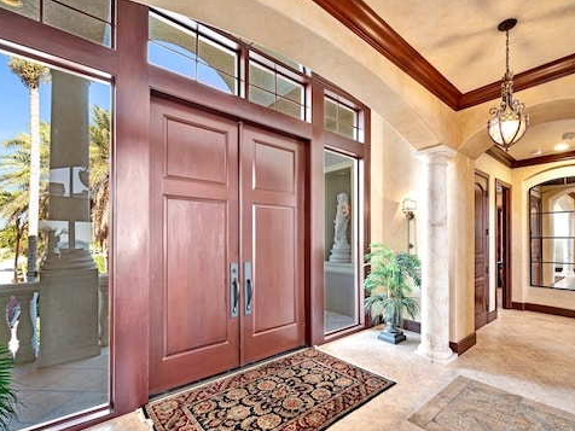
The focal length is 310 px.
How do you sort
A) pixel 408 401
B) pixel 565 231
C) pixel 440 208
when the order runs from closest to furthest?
pixel 408 401 → pixel 440 208 → pixel 565 231

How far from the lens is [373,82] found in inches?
97.5

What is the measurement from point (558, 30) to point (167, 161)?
3.33 meters

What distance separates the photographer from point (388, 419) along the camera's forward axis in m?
2.19

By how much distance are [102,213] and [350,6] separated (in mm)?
2390

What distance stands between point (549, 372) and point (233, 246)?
343 centimetres

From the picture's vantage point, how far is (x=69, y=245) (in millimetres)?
2498

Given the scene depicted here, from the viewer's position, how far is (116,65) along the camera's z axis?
2526 mm

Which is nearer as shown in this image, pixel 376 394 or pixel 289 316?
pixel 376 394

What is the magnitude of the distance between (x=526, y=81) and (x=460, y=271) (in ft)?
6.72

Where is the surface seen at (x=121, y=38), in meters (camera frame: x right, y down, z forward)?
(-1.27, -1.38, 2.57)

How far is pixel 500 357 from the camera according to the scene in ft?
10.5

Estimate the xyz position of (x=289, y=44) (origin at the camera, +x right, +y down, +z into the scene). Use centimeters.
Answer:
(3, -110, 203)

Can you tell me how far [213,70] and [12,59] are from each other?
57.4 inches

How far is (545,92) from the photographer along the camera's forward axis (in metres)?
2.72

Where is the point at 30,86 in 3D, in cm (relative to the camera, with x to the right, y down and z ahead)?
(-181, -92, 240)

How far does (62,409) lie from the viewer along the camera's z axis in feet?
7.67

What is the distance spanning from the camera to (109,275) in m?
2.46

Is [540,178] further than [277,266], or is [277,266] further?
[540,178]

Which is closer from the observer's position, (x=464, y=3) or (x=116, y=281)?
(x=464, y=3)

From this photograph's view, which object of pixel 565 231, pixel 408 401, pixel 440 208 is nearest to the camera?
pixel 408 401

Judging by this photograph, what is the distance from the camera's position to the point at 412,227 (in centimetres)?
429

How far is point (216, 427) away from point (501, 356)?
3.13m
